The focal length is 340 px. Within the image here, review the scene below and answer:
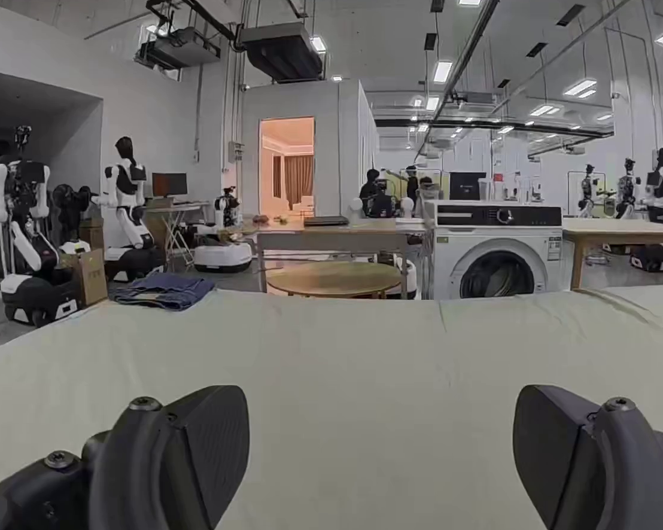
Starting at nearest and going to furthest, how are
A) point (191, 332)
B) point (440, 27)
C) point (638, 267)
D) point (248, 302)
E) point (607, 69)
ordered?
1. point (191, 332)
2. point (248, 302)
3. point (638, 267)
4. point (607, 69)
5. point (440, 27)

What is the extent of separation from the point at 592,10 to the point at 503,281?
7800mm

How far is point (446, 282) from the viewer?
1.390m

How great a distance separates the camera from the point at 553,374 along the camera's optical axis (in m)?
0.487

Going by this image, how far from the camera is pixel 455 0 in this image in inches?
215.03

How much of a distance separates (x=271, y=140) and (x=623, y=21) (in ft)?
25.545

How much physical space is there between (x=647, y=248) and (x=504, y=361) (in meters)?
4.189

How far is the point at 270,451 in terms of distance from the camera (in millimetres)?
383

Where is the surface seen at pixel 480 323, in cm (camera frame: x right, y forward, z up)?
(35.6, 76.3, -14.7)

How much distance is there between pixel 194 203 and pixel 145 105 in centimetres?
184.6

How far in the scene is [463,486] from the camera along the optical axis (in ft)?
0.988

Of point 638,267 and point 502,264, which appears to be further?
point 638,267

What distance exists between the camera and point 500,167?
6.950 m

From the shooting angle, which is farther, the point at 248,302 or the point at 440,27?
the point at 440,27

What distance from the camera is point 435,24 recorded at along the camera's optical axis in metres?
6.536

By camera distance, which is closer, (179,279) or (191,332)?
(191,332)

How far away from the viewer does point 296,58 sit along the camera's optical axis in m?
4.953

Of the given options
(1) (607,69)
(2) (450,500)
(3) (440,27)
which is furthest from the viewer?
(3) (440,27)

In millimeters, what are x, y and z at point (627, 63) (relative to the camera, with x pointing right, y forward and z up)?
(5531, 3948, 3754)

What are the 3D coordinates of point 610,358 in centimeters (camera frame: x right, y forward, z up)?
(52.4, 49.3, -19.6)

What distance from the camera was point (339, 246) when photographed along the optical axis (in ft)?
5.143

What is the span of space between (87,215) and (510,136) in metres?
8.514

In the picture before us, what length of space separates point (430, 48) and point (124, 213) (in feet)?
26.413
